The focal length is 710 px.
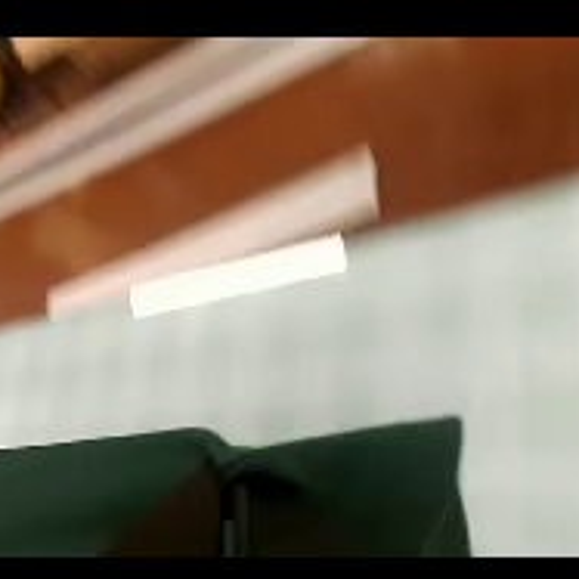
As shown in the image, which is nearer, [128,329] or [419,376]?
[419,376]

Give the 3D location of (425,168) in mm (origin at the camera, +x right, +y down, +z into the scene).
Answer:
(117, -104, 638)

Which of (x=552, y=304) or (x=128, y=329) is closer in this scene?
(x=552, y=304)

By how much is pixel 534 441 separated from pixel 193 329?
34.5 centimetres

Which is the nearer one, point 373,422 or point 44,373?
point 373,422

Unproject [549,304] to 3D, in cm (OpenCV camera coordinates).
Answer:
(18.3, 1.2, 52.2)

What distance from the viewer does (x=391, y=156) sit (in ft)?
2.182

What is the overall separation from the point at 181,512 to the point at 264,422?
47.5cm

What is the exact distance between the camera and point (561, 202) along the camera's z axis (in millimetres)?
549

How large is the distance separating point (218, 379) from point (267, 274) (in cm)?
11.3

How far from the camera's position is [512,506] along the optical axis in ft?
1.595

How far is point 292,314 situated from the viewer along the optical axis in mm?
649

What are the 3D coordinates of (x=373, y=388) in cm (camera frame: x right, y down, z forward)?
(6.7, 8.0, 57.4)

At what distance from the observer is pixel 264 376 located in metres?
0.637

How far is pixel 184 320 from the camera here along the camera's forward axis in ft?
2.365

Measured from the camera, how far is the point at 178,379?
0.693 m

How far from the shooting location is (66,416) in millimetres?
762

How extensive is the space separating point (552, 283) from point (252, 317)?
0.267 meters

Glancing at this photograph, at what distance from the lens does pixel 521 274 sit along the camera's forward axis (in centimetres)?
54.3

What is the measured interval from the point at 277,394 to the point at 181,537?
1.608ft

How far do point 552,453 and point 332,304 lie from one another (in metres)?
0.220
